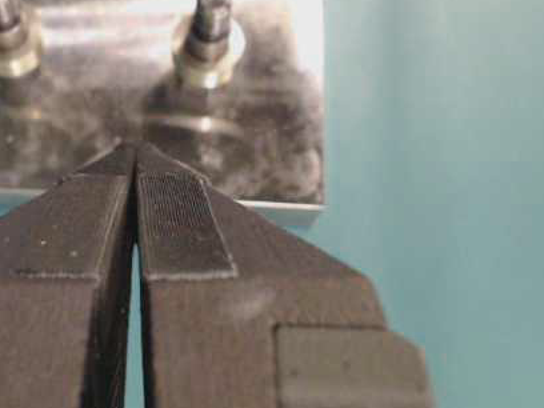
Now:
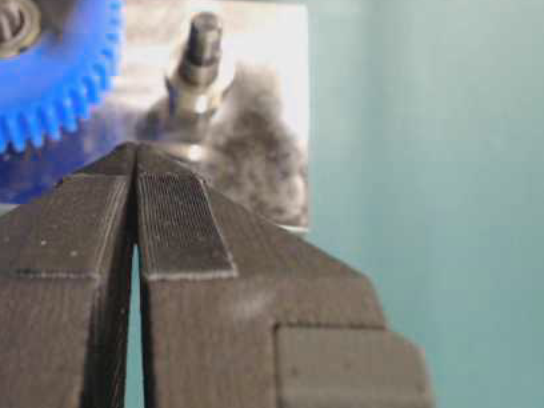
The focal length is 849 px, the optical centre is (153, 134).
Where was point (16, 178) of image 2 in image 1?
[21, 159]
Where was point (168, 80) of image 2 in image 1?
[175, 54]
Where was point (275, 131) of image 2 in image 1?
[288, 102]
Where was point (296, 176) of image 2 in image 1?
[311, 151]
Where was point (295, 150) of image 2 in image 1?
[309, 122]
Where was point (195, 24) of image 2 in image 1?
[201, 1]
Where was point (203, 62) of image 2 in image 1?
[211, 38]
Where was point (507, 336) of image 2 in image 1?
[528, 312]
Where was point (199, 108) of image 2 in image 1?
[208, 84]
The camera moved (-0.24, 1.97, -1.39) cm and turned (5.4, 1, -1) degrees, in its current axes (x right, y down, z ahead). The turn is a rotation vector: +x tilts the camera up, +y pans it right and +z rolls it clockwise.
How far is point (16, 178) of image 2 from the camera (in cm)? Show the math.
Same point in image 1: (21, 159)
Lens distortion: small
Without the rotation = (21, 159) rotated by (-5.4, -1, 1) degrees = (4, 237)
Shift in y = 237 - 178 = 59 px
Pixels from centre = 237 - 134 = 103 px
Depth = (focal length * move down - pixels from centre * move ahead) / shift = (849 * 1.97 - 103 * (-1.39)) / 59 = (1672.53 - (-143.17)) / 59 = 1815.7 / 59 = 30.8 cm
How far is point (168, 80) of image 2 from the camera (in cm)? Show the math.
Same point in image 1: (175, 54)
Lens distortion: small
Without the rotation = (175, 54) rotated by (-5.4, -1, 1) degrees = (161, 135)
Shift in y = 135 - 80 = 55 px
Pixels from centre = 135 - 134 = 1 px
Depth = (focal length * move down - pixels from centre * move ahead) / shift = (849 * 1.97 - 1 * (-1.39)) / 55 = (1672.53 - (-1.39)) / 55 = 1673.92 / 55 = 30.4 cm
